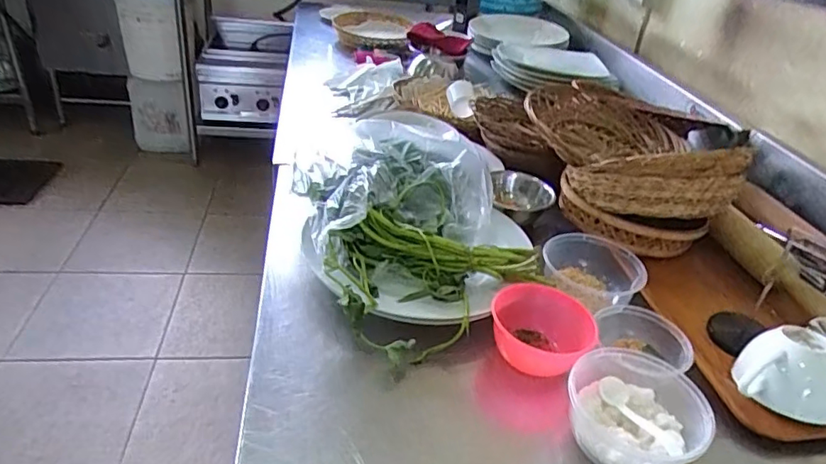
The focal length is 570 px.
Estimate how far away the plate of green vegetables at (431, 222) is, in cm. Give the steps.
Endpoints: (327, 120), (448, 347)
True size ≈ 29.5 cm
Size in pixels = √((448 - 327)² + (347 - 120)²) = 257 px
Depth = focal length × true size / size in pixels = 570 × 29.5 / 257 = 65.4 cm
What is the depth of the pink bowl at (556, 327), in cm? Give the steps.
Endpoints: (492, 329), (598, 329)
True size ≈ 10.6 cm
Size in pixels = 598 - 492 = 106 px
Depth = focal length × true size / size in pixels = 570 × 10.6 / 106 = 57.0 cm
